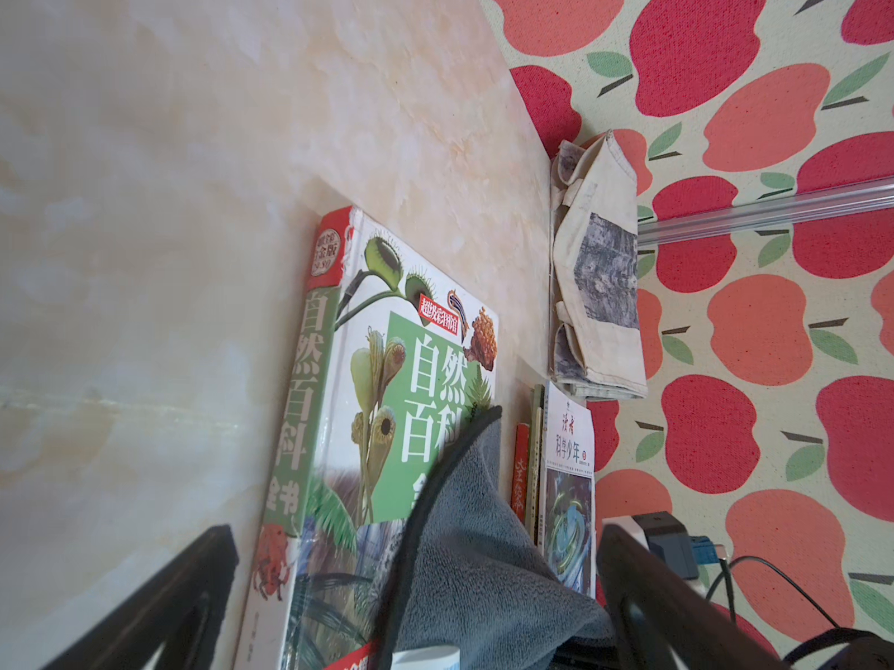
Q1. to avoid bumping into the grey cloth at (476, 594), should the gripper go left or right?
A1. Left.

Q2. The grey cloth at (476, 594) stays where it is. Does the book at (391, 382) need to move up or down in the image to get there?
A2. Down.

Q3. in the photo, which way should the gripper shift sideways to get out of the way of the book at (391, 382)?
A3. Right.

